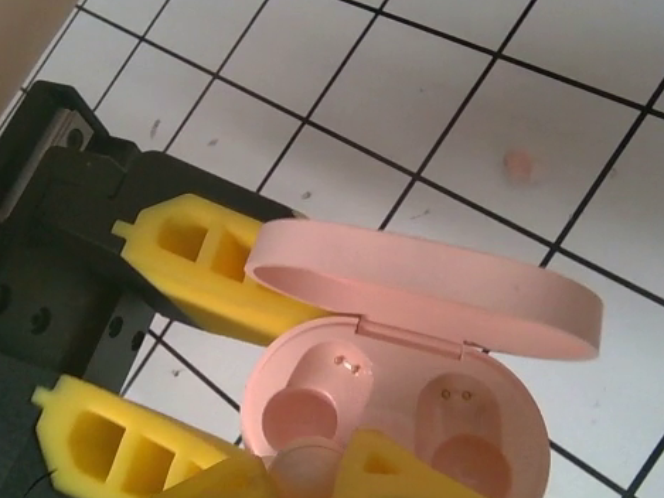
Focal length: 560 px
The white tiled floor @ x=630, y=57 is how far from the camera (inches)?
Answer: I'd estimate 14.4 in.
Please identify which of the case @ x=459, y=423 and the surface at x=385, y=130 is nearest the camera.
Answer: The case @ x=459, y=423 is closer to the camera.
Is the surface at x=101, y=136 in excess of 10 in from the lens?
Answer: no
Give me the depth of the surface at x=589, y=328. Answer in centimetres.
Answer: I'd say 8.4 cm.
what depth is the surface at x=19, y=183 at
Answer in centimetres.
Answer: Somewhere near 12.5 cm.
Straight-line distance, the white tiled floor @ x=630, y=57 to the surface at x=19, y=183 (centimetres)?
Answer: Approximately 36.9 cm.
